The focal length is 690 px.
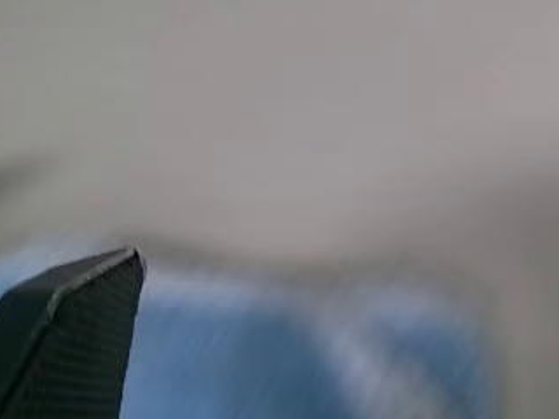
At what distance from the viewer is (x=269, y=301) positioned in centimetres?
17.8

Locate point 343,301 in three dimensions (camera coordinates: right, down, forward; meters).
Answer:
(0.016, 0.022, 0.170)

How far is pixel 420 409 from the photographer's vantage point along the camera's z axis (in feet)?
0.46

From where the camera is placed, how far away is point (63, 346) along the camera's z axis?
73 mm

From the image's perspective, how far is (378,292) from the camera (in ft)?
0.55

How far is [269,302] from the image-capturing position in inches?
6.96

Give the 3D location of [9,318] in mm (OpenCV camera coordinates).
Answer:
(-27, 11, 72)

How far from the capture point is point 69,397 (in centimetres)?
7.3

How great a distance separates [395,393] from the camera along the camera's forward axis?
0.14m

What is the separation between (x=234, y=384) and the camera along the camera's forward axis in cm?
16.4

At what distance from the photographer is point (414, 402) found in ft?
0.47

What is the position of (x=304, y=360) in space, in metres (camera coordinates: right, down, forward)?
(0.006, 0.035, 0.159)
